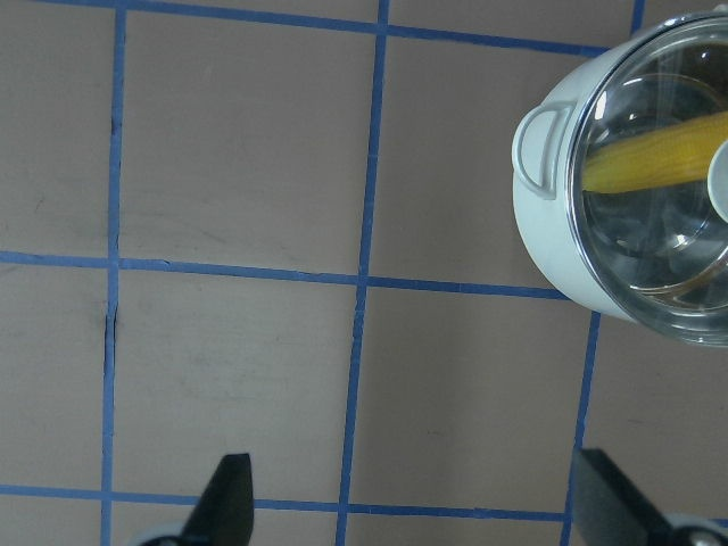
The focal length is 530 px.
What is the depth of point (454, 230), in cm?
51.9
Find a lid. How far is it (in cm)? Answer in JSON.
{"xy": [648, 213], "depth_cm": 48.5}
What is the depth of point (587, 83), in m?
0.39
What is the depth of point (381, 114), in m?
0.50
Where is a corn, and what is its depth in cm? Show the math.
Pixel: (668, 156)
Opposite edges: (651, 132), (663, 185)
Apparent size = sqrt((663 - 651)**2 + (185 - 132)**2) = 54 px
Actual size ~ 4.6 cm
Depth = focal length * actual size / apparent size = 530 * 4.6 / 54 = 45.1 cm
